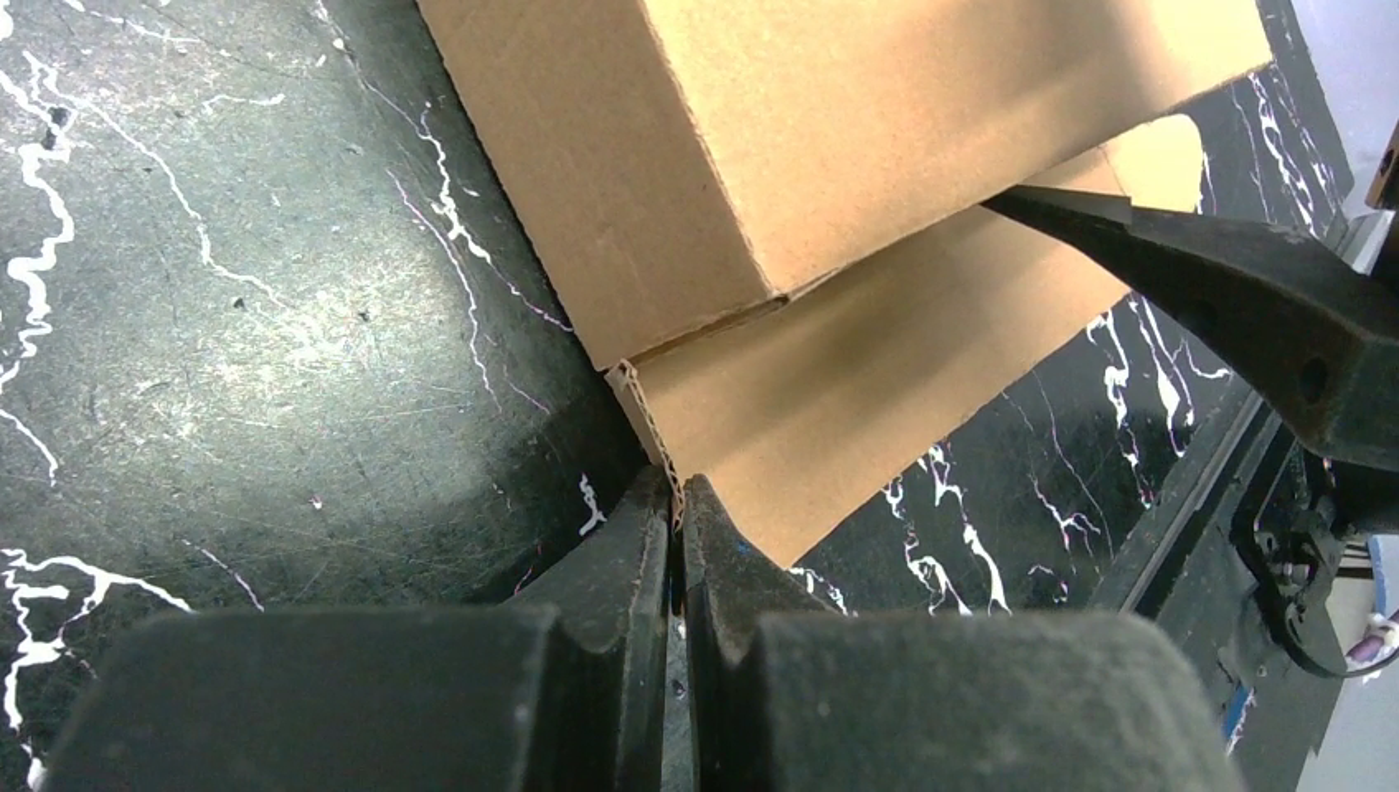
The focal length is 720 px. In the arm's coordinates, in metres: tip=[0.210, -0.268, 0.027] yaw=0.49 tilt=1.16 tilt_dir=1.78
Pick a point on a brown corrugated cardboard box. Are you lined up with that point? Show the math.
Brown corrugated cardboard box: pixel (731, 141)
Spot straight below the gripper: (643, 491)
Gap right in the picture ≈ -0.019 m, ignoring height (the point only appears right of the landing spot because of the viewpoint)
Gap up in the picture ≈ 0.049 m
Picture right, in the arm's axes = (cos(yaw), sin(yaw)) = (cos(0.49), sin(0.49)) = (0.882, 0.471)
Picture up, in the arm's axes = (-sin(yaw), cos(yaw)) = (-0.471, 0.882)
Move = gap right × picture right + gap up × picture up = -0.019 × (0.882, 0.471) + 0.049 × (-0.471, 0.882) = (-0.040, 0.034) m
Target = tip + move = (0.210, -0.268) + (-0.040, 0.034) = (0.170, -0.234) m
Length of the move = √((-0.040)² + 0.034²) = 0.052 m
Lined up (within 0.02 m)? 0.052 ≥ 0.02, so no
